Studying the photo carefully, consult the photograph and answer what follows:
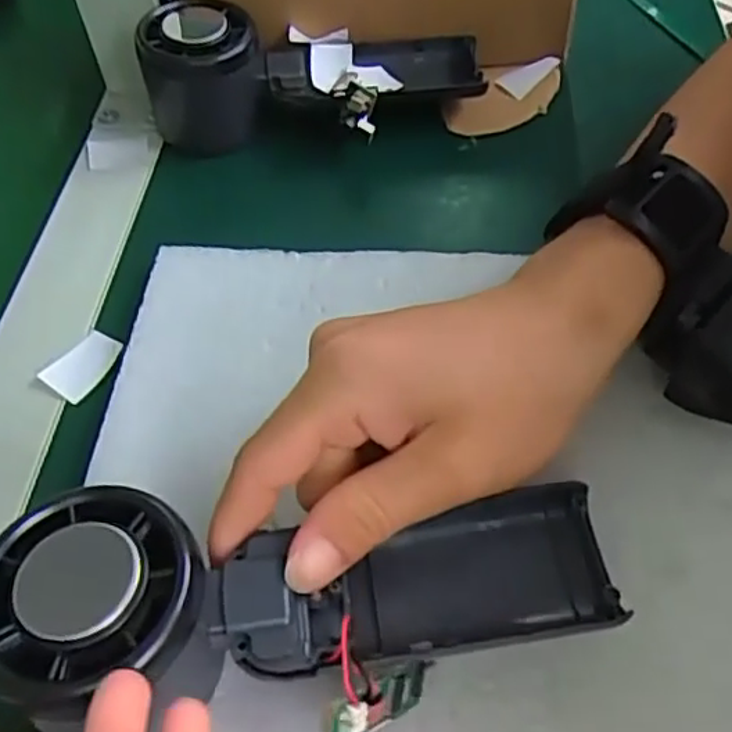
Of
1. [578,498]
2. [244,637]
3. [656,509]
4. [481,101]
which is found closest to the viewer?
[244,637]

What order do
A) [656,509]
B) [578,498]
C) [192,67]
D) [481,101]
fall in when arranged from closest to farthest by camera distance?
[578,498] < [656,509] < [192,67] < [481,101]

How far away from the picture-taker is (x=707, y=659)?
0.236 metres

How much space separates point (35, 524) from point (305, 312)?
0.139 meters

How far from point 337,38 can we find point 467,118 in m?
0.075

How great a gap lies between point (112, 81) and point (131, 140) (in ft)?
0.146

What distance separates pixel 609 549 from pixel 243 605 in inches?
4.55

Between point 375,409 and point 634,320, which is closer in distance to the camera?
point 375,409

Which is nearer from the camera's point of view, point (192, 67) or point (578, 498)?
point (578, 498)

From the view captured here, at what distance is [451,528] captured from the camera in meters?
0.237

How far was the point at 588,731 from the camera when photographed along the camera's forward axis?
8.98 inches

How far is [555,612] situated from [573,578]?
1.1 centimetres

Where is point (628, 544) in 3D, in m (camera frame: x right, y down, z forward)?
(0.083, 0.056, 0.253)

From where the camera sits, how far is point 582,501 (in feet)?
0.766

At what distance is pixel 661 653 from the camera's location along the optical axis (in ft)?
0.779

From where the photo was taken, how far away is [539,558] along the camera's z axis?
0.761ft

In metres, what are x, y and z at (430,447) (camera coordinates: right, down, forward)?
(0.018, 0.022, 0.219)

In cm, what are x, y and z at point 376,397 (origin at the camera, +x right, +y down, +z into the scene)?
(0.3, 0.8, 21.5)

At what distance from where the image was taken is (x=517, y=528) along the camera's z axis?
0.236 metres

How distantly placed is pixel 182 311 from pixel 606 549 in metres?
0.181

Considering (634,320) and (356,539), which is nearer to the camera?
(356,539)

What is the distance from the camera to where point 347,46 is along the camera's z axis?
381 millimetres

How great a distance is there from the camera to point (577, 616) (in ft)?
0.724
